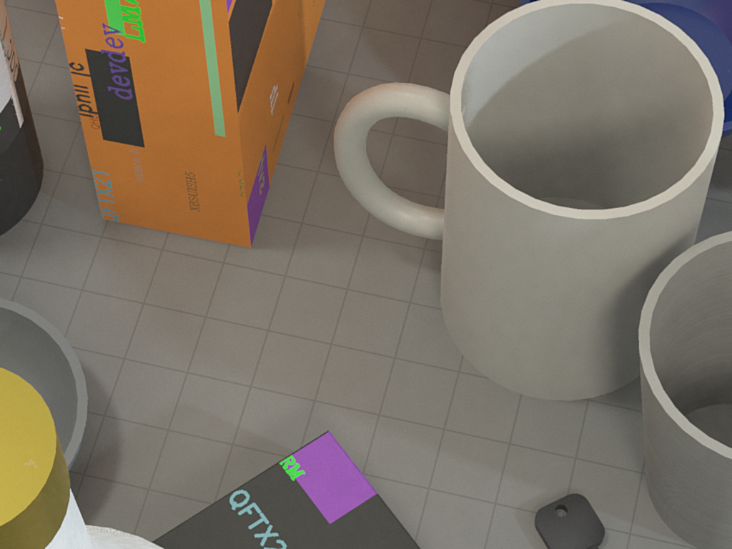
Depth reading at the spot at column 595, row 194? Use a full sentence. The spot at column 595, row 194 lies at roughly 27.1 inches from the camera.
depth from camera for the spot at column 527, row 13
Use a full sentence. The scene depth at the spot at column 527, row 13 is 23.8 inches.
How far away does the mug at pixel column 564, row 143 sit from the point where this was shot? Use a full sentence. The mug at pixel column 564, row 143 is at a depth of 26.3 inches.
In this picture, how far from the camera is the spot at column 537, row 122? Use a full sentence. From the lens, the spot at column 537, row 122 is about 25.8 inches away.
